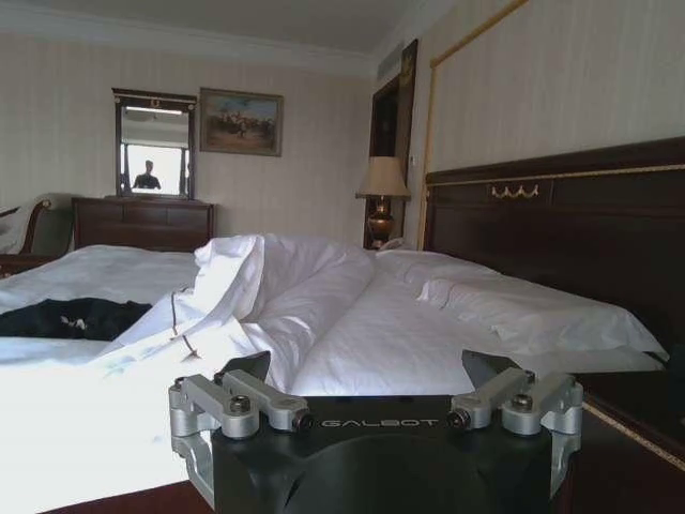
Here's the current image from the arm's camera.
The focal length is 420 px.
The spot at (457,301) vs the spot at (103,87), which is nearer the lens?
=> The spot at (457,301).
Estimate the distance from the camera to the spot at (561,27).
=> 5.8 ft.
If you measured from the camera, would the spot at (316,116) or the spot at (125,211) be closer?
=> The spot at (125,211).
